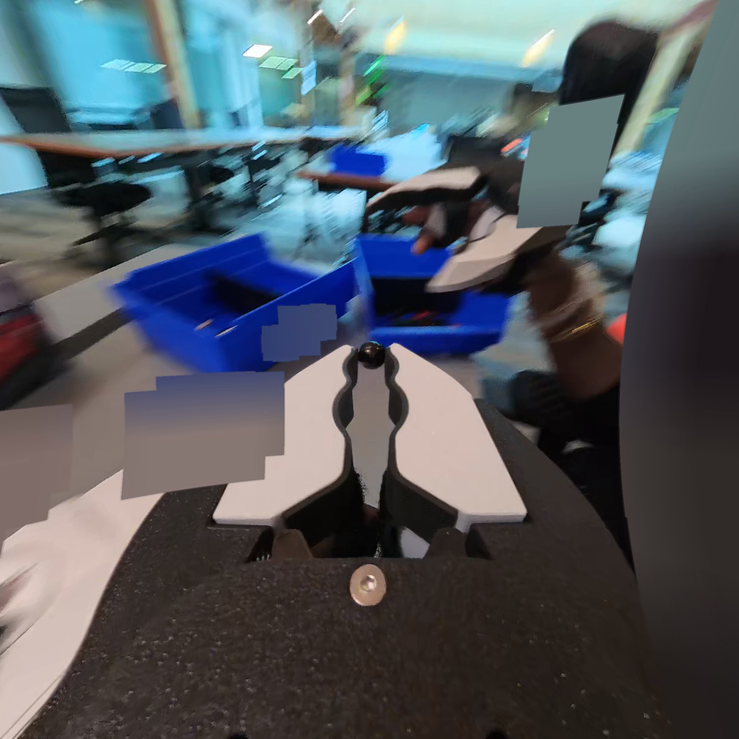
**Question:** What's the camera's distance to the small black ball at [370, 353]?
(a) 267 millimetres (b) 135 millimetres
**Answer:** (b)

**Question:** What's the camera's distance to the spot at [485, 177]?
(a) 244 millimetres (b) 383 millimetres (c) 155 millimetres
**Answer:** (a)

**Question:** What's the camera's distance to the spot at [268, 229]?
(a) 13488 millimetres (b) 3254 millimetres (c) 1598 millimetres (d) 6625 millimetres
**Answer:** (b)

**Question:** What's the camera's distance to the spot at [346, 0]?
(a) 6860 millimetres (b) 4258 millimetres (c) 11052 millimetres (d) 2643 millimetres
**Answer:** (b)

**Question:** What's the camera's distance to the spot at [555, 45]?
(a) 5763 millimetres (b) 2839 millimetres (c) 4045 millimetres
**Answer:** (c)

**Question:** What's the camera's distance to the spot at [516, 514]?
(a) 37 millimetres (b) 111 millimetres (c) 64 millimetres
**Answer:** (c)

